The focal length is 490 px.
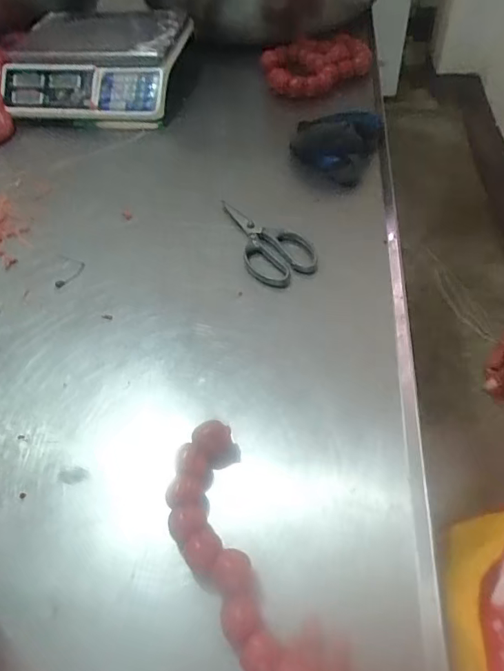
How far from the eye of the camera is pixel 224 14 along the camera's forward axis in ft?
3.62

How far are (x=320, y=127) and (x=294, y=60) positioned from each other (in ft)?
1.16

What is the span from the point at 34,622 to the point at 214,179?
2.477 ft

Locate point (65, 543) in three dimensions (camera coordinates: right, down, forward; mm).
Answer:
(-179, 201, 467)

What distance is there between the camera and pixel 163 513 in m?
0.49

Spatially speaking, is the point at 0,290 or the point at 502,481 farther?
the point at 502,481

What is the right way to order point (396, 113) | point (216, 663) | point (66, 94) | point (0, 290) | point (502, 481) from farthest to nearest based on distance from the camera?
1. point (396, 113)
2. point (502, 481)
3. point (66, 94)
4. point (0, 290)
5. point (216, 663)

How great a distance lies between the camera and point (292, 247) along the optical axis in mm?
724

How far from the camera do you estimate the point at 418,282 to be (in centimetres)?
162.8

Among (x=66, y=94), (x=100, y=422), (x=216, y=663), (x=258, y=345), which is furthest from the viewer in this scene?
(x=66, y=94)

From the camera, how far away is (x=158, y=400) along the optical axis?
57.3cm

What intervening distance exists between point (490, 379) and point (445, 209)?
1.40 m

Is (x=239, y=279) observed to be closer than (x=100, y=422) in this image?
No

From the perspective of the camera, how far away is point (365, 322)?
25.01 inches

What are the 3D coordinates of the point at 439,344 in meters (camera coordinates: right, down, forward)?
(0.614, 0.031, 1.617)

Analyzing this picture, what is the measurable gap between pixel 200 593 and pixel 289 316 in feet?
1.12

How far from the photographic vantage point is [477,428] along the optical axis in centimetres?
135.3

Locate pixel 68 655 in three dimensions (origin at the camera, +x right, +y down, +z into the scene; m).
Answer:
(-0.158, 0.277, 0.414)

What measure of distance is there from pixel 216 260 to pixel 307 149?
0.914ft

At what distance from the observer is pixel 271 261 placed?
70.2 cm

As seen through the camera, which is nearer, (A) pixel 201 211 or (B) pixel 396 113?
(A) pixel 201 211

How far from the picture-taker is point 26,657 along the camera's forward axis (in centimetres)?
41.1

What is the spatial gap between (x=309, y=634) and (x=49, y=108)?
0.95 meters
